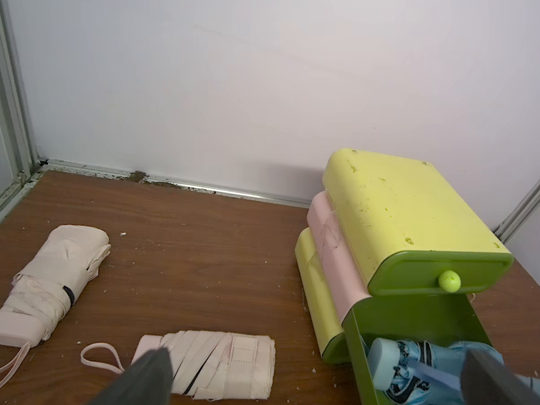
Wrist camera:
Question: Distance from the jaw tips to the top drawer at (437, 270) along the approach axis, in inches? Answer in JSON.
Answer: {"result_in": 7.8}

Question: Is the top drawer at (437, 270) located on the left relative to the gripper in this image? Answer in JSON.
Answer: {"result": false}

